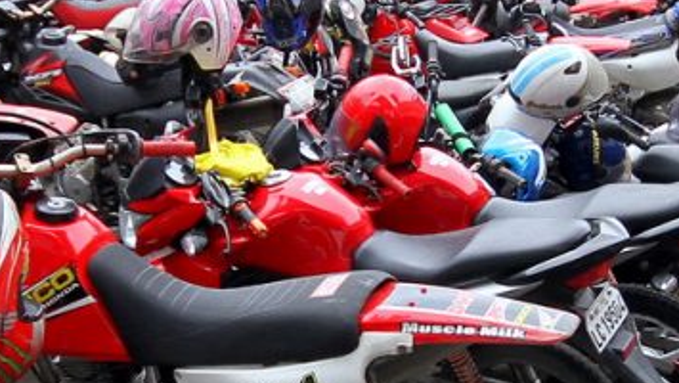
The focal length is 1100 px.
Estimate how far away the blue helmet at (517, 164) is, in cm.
434.0
